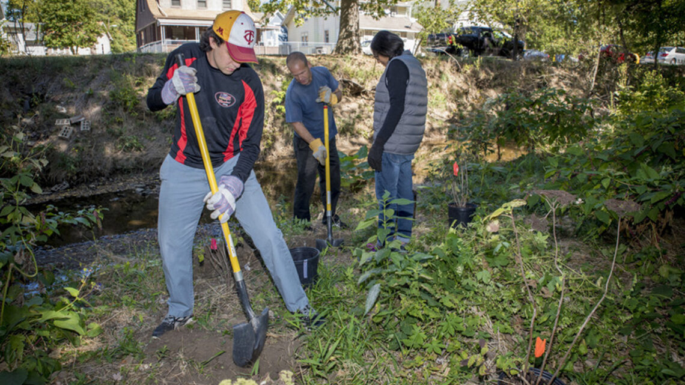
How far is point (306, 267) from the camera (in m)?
3.230
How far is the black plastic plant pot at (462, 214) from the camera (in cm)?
413.7
